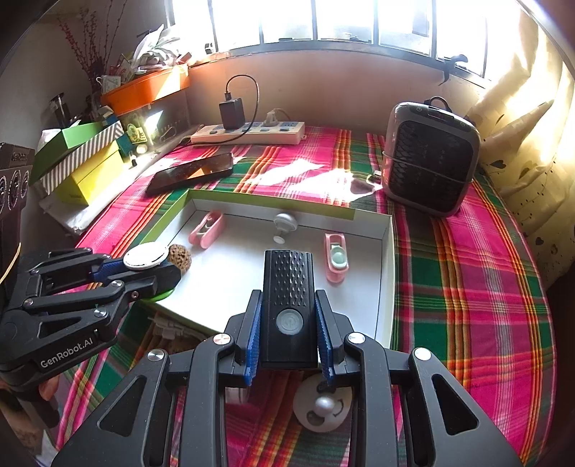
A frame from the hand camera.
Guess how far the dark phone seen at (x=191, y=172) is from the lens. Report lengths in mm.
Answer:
333 millimeters
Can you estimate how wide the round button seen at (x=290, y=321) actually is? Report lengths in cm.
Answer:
1.3 centimeters
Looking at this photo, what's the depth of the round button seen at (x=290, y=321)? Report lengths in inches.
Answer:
3.9 inches
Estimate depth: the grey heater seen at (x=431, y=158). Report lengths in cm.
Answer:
19.4 centimeters
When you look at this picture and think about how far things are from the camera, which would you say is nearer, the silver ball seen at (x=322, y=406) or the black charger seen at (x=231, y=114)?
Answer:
The silver ball
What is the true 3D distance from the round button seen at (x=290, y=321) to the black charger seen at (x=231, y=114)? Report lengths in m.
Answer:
0.439 meters
